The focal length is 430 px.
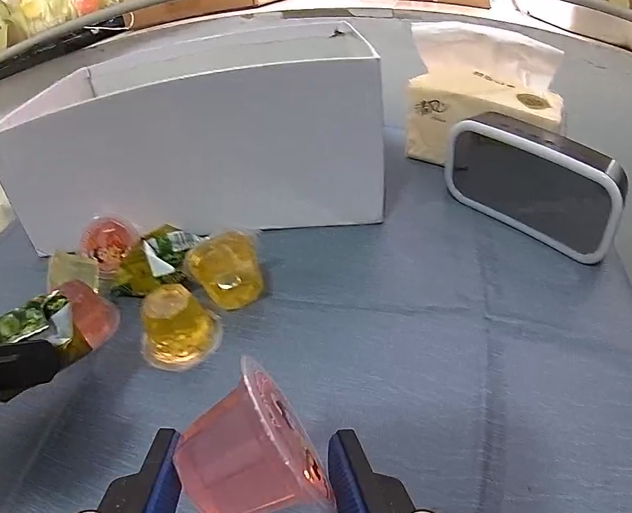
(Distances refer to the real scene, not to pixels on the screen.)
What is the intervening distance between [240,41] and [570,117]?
41.1cm

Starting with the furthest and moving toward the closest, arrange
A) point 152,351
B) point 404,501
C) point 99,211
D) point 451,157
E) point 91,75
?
point 91,75, point 451,157, point 99,211, point 152,351, point 404,501

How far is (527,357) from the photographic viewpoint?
0.20 meters

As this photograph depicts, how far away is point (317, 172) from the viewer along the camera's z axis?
27.9cm

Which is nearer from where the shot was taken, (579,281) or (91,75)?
(579,281)

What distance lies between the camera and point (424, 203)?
0.33 meters

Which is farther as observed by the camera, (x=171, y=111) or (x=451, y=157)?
(x=451, y=157)

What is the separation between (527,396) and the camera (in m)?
0.19

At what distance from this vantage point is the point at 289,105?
0.816ft

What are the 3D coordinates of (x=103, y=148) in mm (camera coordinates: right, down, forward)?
(-139, -78, 256)

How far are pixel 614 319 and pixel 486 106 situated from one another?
188mm

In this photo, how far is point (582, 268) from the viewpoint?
0.26m

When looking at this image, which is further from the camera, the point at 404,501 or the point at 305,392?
the point at 305,392

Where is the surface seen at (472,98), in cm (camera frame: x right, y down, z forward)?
(13.1, -13.3, 31.8)

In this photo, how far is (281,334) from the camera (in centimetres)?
22.7

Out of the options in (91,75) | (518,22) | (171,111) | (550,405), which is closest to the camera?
(550,405)

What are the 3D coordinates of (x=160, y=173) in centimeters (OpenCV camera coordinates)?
(-10.3, -5.9, 27.2)

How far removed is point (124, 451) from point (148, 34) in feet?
1.94

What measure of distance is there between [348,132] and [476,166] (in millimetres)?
105

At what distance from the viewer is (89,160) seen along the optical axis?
261 millimetres

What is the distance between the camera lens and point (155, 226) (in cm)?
29.9

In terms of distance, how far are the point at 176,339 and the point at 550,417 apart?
0.20 m

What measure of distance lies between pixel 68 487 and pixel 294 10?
556 millimetres
